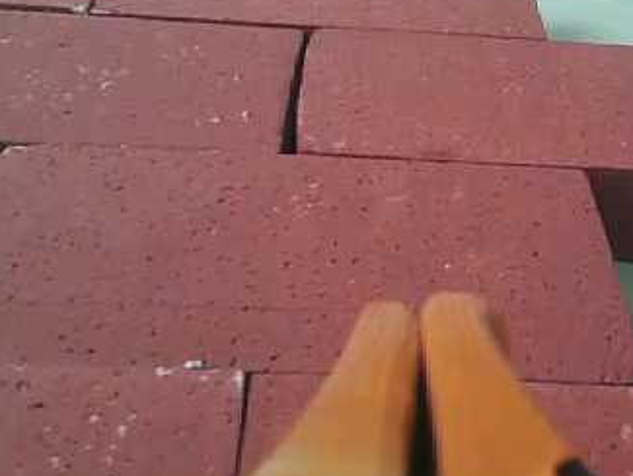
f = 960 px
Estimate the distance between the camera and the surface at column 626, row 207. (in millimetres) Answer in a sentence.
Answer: In this image, the depth of the surface at column 626, row 207 is roughly 396 millimeters.
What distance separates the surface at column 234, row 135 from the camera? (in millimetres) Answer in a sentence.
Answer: From the viewpoint of this photo, the surface at column 234, row 135 is 400 millimeters away.
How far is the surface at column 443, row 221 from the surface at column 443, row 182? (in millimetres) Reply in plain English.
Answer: Straight-line distance, the surface at column 443, row 221 to the surface at column 443, row 182: 25 millimeters.
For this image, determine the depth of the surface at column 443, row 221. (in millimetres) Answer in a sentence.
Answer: The surface at column 443, row 221 appears at a camera distance of 355 millimeters.
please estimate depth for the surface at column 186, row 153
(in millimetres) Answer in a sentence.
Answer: The surface at column 186, row 153 is at a depth of 387 millimeters.
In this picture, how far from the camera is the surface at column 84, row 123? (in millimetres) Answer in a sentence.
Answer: Relative to the camera, the surface at column 84, row 123 sits at a depth of 405 millimeters.
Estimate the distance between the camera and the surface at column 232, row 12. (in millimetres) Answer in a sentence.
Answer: The z-distance from the camera to the surface at column 232, row 12 is 488 millimeters.
